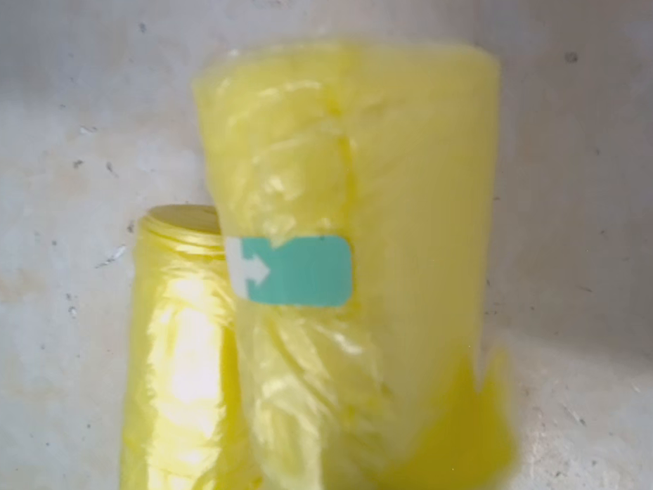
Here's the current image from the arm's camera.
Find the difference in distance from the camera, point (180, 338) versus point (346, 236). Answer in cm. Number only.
7.7
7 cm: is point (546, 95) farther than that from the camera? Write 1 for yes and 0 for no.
1
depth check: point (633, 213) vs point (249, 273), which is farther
point (633, 213)
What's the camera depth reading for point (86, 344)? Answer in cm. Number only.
23.3
